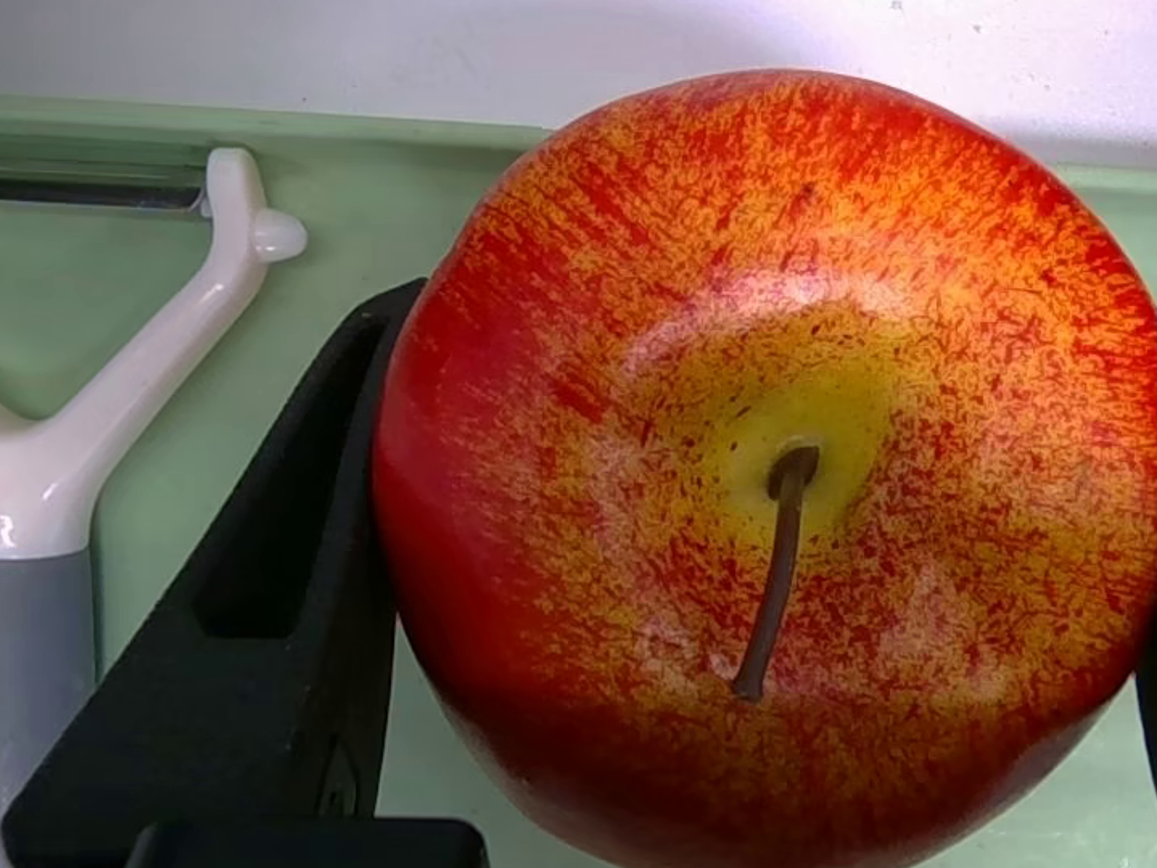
To hide the peeler @ <16, 421>, which half of the photo should you cover, the right or left?
(1) left
(2) right
(1)
After mirroring the image left-to-right, is the peeler @ <16, 421> on the left or right side?
(1) left
(2) right
(2)
If a flash went off at the camera, which object would its light reach last, the peeler @ <16, 421> or the apple @ <776, 469>?
(1) the peeler
(2) the apple
(1)
To focus on the apple @ <776, 469> instead of the peeler @ <16, 421>, should a photographer set the lens nearer or farther?
(1) farther
(2) nearer
(2)
